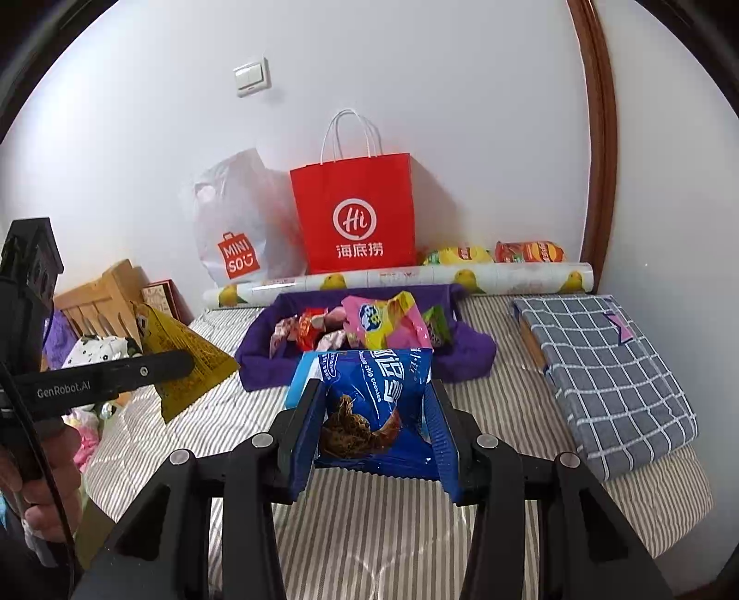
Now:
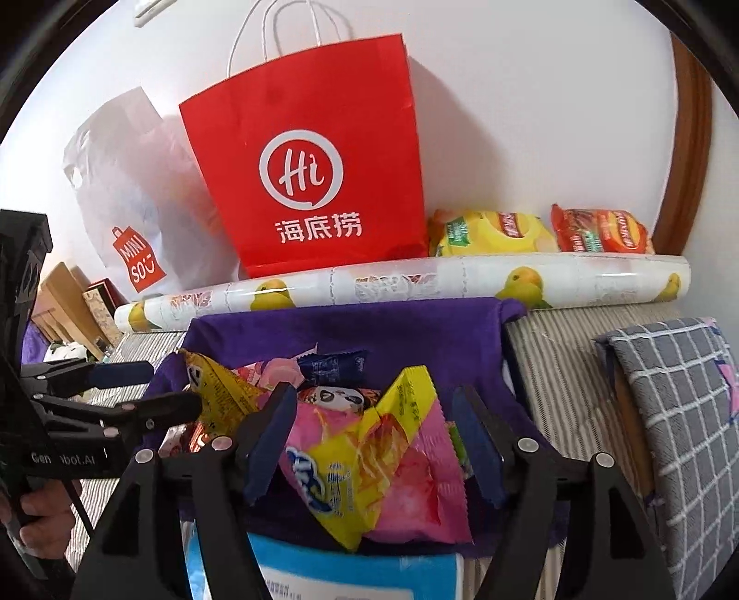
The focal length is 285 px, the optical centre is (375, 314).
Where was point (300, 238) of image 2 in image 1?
[349, 255]
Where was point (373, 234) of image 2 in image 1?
[388, 254]
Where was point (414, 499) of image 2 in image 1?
[407, 329]
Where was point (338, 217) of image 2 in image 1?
[371, 245]
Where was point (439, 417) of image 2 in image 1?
[416, 308]
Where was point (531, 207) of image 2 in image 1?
[482, 243]
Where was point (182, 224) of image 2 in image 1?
[277, 239]
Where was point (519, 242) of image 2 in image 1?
[468, 261]
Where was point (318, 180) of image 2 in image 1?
[363, 225]
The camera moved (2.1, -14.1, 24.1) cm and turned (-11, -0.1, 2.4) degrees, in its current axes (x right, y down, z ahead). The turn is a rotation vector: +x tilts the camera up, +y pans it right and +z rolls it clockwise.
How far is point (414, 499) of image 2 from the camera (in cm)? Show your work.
Match in image 1: (407, 329)
Lens distortion: too large to triangulate
Estimated depth ≈ 11.6 cm
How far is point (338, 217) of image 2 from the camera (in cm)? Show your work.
Match in image 1: (371, 245)
Lens distortion: small
Without the rotation = (371, 245) rotated by (11, 0.1, -2.4) degrees = (367, 184)
Shift in y = 184 − 217 = -33 px
Pixels from centre = 184 − 314 = -130 px
Depth = (focal length × move down − pixels from centre × move ahead) / shift = (285 × (-14.1) − (-130) × 24.1) / (-33) = (-4018.5 − (-3133)) / (-33) = -885.5 / (-33) = 26.8 cm
